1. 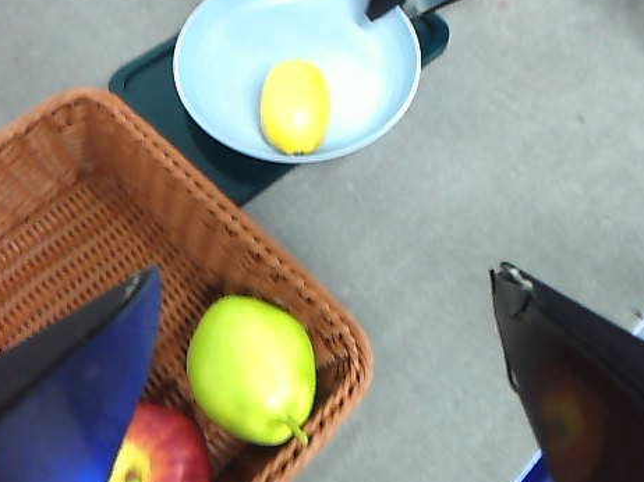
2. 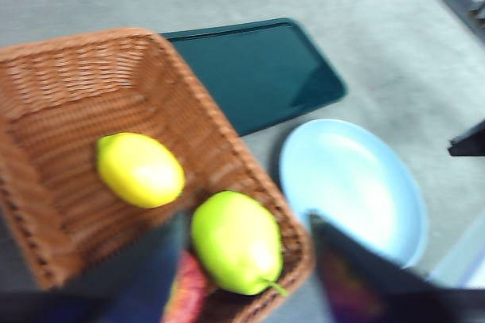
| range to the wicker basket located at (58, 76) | 34cm. |
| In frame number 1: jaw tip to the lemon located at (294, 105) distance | 34cm. |
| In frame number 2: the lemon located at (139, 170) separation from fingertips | 19cm. |
